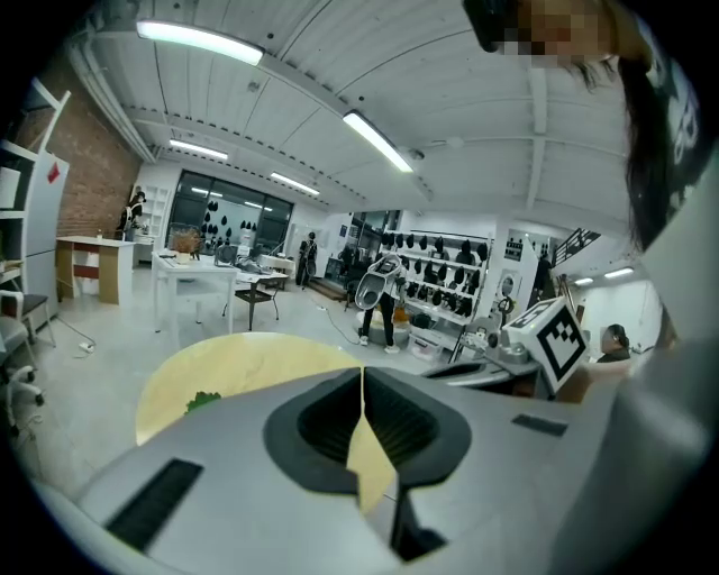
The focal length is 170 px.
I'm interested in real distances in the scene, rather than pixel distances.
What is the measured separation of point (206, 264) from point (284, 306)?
71.93 inches

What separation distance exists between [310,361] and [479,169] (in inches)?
120.54

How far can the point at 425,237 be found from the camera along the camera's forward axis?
275.5 centimetres

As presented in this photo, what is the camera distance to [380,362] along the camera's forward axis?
1.916 metres

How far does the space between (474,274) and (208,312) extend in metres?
3.685

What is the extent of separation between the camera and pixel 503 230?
2.308m

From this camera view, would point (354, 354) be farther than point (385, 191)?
No

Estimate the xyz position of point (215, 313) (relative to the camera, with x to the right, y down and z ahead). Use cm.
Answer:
(-193.2, 38.3, 183.9)

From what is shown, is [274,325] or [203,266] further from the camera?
[274,325]

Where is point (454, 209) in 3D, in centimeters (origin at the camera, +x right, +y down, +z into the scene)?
(190.7, -153.9, 300.7)

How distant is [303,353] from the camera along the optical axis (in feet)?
1.730

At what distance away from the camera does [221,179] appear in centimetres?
318.5

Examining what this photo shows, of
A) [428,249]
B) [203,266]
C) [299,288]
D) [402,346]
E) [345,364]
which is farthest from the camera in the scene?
[299,288]

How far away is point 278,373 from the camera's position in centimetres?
39.8

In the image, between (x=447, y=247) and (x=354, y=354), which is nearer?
(x=354, y=354)

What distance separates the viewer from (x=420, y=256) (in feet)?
9.089

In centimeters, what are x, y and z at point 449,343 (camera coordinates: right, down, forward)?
(135.1, 87.4, 230.7)

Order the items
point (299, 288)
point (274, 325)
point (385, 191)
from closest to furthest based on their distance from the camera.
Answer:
1. point (274, 325)
2. point (385, 191)
3. point (299, 288)

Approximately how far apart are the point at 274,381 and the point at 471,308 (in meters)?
2.529

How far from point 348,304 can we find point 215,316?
270.9 centimetres

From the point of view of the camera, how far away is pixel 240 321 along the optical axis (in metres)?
1.868

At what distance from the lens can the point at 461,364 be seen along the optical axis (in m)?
0.174

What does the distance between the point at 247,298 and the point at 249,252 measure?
2994 mm
